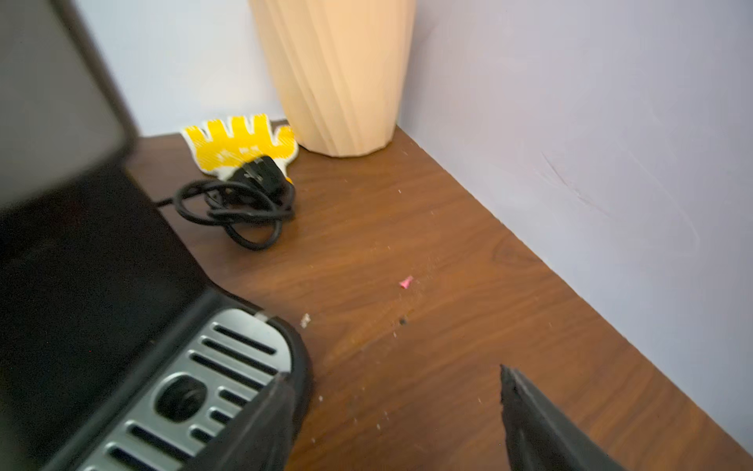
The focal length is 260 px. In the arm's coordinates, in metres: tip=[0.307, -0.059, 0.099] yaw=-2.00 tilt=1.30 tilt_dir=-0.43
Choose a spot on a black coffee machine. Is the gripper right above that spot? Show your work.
Black coffee machine: at (82, 286)
Spot straight below the gripper: (388, 446)
Error right in the picture ≈ -0.135 m
Error up in the picture ≈ 0.034 m
Picture right, in the arm's axes = (cos(yaw), sin(yaw)) = (cos(-2.00), sin(-2.00)) = (-0.416, -0.909)
Picture up, in the arm's axes = (-sin(yaw), cos(yaw)) = (0.909, -0.416)
Move = error right × picture right + error up × picture up = -0.135 × (-0.416, -0.909) + 0.034 × (0.909, -0.416) = (0.087, 0.109) m
Goal = tip + move = (0.307, -0.059) + (0.087, 0.109) = (0.394, 0.050) m
Distance to move = √(0.087² + 0.109²) = 0.139 m
Lined up (within 0.02 m)? 0.139 ≥ 0.02, so no
